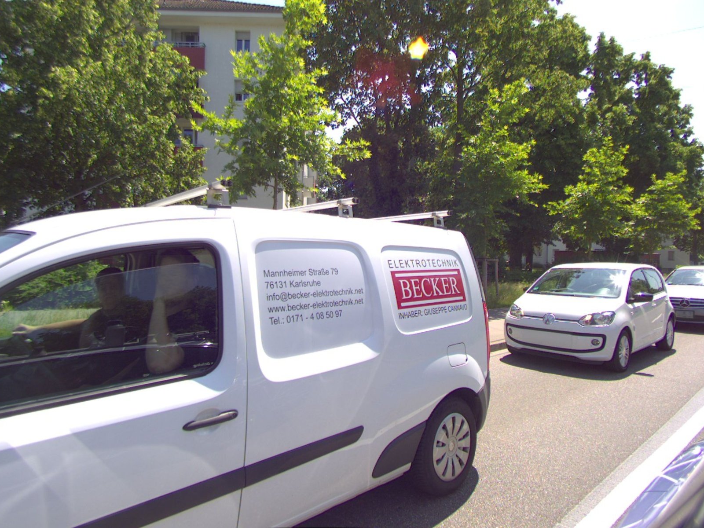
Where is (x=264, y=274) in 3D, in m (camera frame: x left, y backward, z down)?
(0.42, -2.05, 0.05)

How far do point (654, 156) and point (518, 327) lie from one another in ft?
106

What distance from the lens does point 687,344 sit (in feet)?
27.2

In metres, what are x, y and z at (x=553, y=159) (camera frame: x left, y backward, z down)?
(-10.88, -24.49, -5.49)

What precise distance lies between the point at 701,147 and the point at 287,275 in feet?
133

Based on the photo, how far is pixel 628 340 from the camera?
245 inches

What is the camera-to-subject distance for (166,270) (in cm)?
176

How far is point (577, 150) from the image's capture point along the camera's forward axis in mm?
24421

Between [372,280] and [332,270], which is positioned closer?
[332,270]

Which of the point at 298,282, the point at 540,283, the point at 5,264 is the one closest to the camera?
the point at 5,264

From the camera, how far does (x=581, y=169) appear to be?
2408 cm

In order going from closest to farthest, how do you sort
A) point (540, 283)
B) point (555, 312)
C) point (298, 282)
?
point (298, 282), point (555, 312), point (540, 283)

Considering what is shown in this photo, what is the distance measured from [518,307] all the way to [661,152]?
117 ft

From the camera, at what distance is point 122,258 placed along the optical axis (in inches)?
66.3

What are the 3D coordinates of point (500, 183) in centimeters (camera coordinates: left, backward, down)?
(-427, -1298, -226)

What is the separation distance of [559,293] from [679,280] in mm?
7691

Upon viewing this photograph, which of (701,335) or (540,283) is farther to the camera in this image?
(701,335)

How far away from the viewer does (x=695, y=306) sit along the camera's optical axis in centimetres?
1014

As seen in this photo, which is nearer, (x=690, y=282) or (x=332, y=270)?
(x=332, y=270)

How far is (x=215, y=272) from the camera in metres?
1.91

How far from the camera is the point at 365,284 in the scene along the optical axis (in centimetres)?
250

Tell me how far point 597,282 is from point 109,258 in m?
9.06

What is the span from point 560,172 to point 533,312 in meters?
20.8
